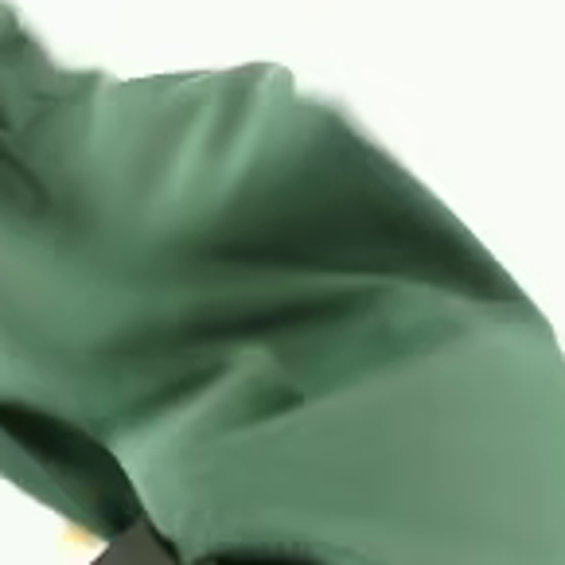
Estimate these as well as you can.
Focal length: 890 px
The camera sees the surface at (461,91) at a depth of 45 centimeters.
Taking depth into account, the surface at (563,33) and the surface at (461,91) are 5 centimeters apart.
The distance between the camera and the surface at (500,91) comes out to 44 centimeters.
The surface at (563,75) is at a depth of 42 centimeters.
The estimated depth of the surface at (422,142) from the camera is 46 centimeters.
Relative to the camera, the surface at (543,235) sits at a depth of 43 centimeters.
